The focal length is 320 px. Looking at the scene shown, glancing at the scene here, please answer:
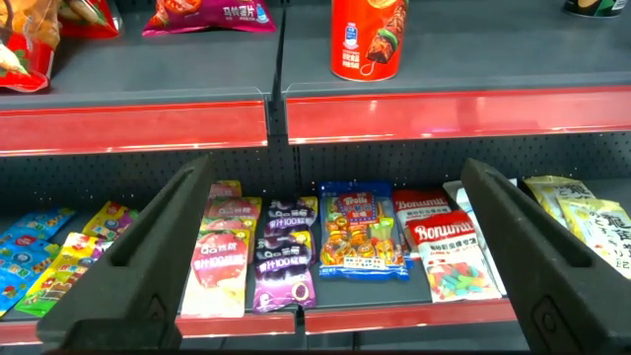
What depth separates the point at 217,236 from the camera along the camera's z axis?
24.77 inches

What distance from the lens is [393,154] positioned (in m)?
0.71

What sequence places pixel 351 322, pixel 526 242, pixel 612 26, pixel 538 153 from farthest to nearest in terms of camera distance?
pixel 538 153, pixel 351 322, pixel 612 26, pixel 526 242

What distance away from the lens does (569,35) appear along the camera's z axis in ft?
1.19

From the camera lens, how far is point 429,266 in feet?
1.96

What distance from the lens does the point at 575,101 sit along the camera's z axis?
27.8cm

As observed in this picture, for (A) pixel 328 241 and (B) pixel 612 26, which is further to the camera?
(A) pixel 328 241

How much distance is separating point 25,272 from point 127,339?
2.632 feet

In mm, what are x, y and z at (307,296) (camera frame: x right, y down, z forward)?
(-14, 196, 564)

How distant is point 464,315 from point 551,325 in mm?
578

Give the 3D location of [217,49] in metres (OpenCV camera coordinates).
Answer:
(-0.112, -0.154, 0.366)

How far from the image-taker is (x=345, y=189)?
0.72m

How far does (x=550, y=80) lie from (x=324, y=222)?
0.45m

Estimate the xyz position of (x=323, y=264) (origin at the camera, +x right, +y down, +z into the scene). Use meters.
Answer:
(0.016, 0.147, 0.590)

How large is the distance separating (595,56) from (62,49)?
583mm

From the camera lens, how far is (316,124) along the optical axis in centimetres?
28.0

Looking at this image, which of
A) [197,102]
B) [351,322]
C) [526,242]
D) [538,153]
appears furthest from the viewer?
[538,153]

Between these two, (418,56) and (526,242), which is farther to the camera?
(418,56)

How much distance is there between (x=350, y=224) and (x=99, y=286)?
23.41 inches

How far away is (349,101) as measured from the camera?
27.3 centimetres

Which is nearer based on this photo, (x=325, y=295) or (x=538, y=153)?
(x=325, y=295)

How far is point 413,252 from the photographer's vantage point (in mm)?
625

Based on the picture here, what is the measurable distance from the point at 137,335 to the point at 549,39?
45.6 cm
